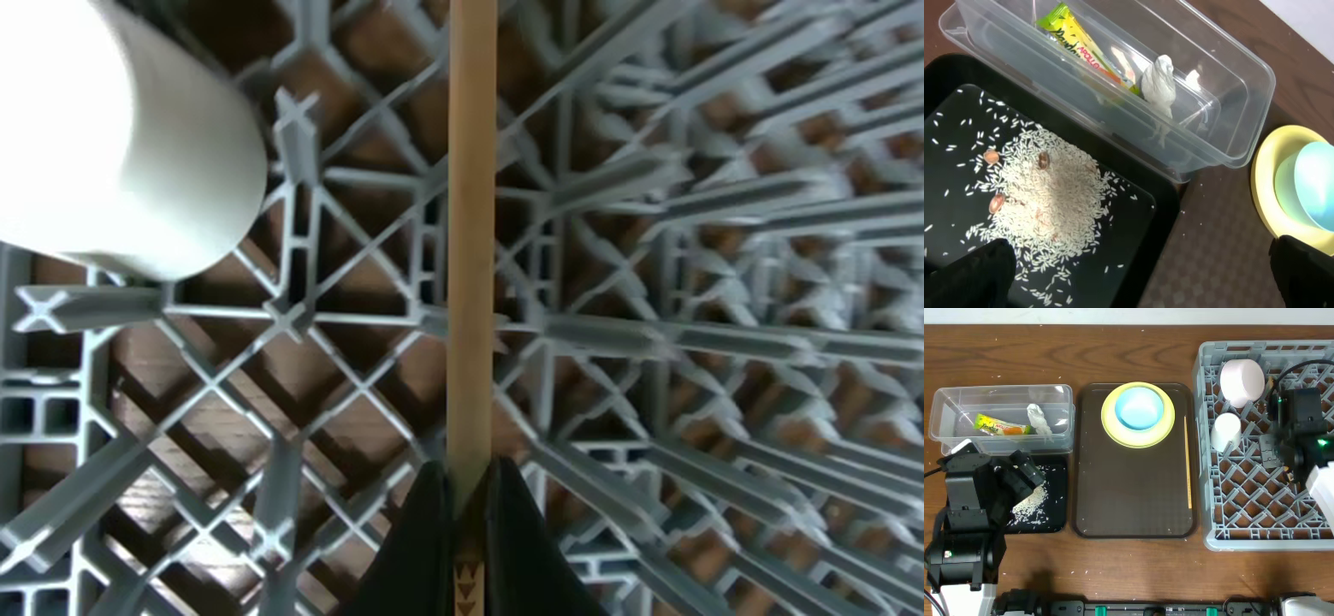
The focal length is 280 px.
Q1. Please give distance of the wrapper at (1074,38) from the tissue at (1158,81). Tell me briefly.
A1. Around 11.4cm.

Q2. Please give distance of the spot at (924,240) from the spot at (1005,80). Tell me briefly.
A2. Around 16.6cm.

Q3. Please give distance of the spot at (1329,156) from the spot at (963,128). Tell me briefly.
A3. Around 46.2cm.

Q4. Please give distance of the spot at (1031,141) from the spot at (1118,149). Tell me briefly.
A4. Around 9.3cm.

